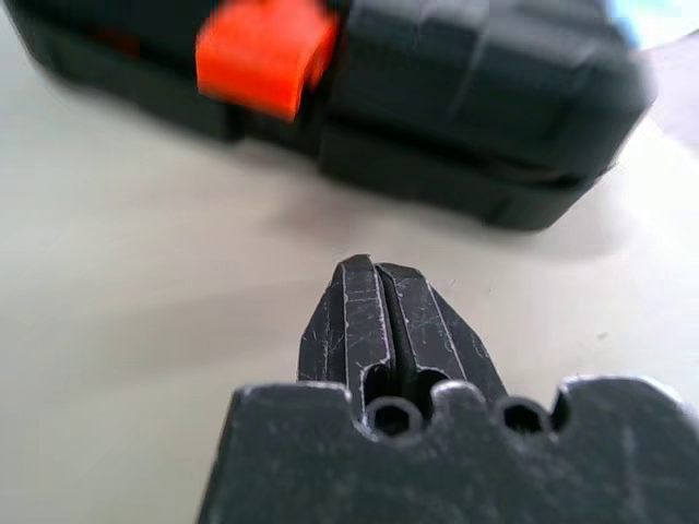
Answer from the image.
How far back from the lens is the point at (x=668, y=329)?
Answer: 15.6 centimeters
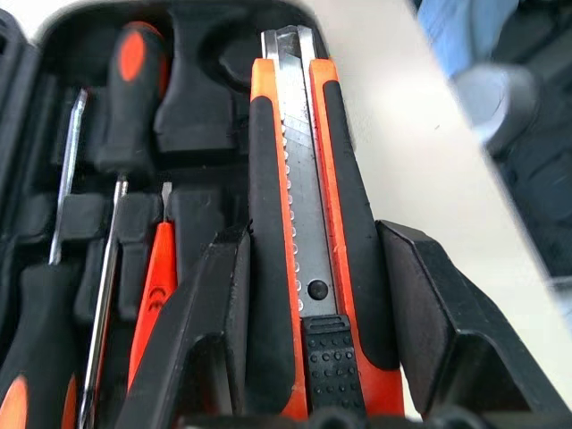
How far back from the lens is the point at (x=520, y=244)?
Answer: 15.7 centimeters
